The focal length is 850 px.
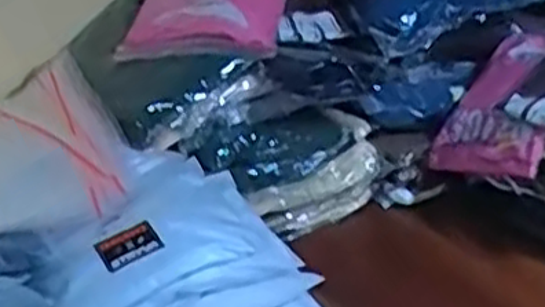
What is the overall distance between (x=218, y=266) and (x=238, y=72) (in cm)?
25.8

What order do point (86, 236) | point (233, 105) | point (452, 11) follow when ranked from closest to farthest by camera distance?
point (86, 236), point (233, 105), point (452, 11)

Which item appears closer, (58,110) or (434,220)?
(58,110)

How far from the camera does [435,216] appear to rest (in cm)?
114.1

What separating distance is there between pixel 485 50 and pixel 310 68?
1.064 feet

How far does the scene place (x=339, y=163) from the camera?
42.89 inches

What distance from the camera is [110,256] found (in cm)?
80.5

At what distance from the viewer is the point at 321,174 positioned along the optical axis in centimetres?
107.8

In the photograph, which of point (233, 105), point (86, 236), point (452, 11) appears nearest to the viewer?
point (86, 236)

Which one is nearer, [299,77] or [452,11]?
[299,77]

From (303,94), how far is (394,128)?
174mm

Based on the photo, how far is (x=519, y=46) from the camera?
1.183 metres

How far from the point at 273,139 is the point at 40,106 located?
11.67 inches

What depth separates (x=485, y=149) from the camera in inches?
42.23

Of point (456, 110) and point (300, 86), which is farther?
point (456, 110)

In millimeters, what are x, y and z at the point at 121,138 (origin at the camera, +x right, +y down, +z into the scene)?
(-170, -17, 948)

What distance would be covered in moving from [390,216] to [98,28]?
1.526 feet

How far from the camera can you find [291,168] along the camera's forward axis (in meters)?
1.045

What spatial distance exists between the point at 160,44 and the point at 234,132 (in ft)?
0.463

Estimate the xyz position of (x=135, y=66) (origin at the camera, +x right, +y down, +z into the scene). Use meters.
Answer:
(-0.166, -0.105, 1.020)

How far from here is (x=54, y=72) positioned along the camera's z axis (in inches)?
42.68

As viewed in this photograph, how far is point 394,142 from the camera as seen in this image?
3.822ft

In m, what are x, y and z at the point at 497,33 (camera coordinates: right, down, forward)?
(0.314, -0.167, 1.201)
